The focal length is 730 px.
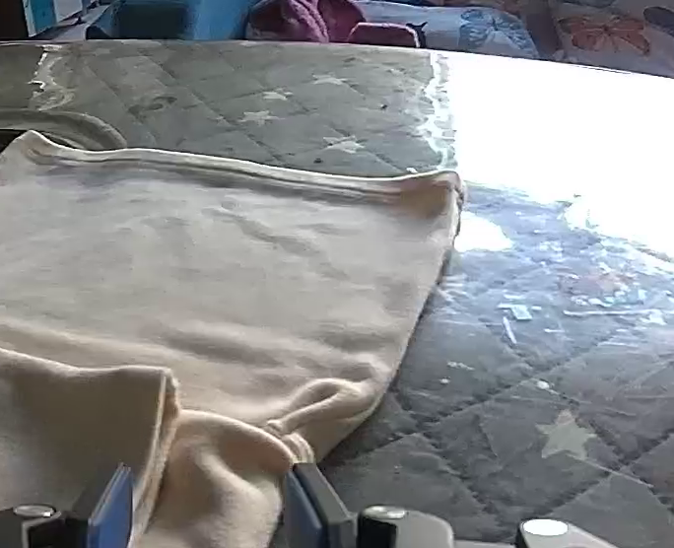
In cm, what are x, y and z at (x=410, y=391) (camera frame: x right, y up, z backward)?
(2.8, -4.3, -26.9)

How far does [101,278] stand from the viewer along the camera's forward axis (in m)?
0.325

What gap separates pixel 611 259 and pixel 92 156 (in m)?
0.313

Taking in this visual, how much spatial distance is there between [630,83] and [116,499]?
578 mm

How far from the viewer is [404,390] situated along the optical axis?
26.9 centimetres

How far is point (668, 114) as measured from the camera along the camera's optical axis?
513 mm

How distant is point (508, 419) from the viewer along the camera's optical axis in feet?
0.840

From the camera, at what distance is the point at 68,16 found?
3365 mm

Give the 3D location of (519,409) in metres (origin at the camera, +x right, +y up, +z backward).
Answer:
(0.068, -0.048, -0.260)

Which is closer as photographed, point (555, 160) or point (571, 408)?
point (571, 408)

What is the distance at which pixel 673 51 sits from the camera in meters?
1.635

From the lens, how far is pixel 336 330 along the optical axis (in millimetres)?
291

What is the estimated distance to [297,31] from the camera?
4.902 feet

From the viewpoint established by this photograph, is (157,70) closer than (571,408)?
No

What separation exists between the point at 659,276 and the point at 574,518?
0.522 ft

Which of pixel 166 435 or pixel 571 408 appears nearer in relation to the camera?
pixel 166 435

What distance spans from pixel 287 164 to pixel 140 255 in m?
0.124
